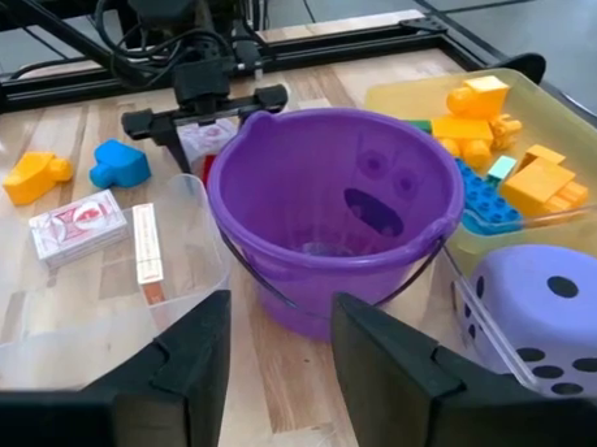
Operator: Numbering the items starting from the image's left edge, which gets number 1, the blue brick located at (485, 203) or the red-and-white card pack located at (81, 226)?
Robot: the red-and-white card pack
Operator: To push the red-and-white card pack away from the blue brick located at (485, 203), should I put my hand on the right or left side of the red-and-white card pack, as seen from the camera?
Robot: right
